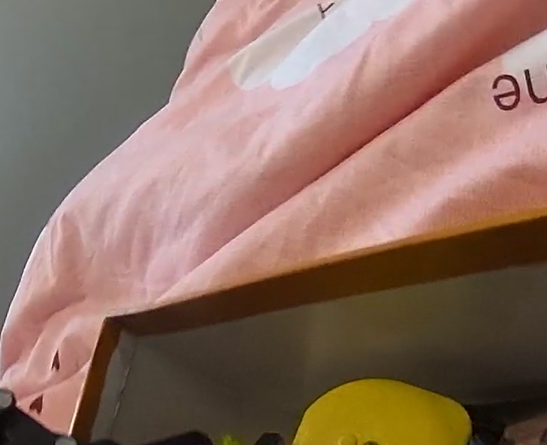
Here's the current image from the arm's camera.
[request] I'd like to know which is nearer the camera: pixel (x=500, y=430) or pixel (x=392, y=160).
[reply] pixel (x=500, y=430)
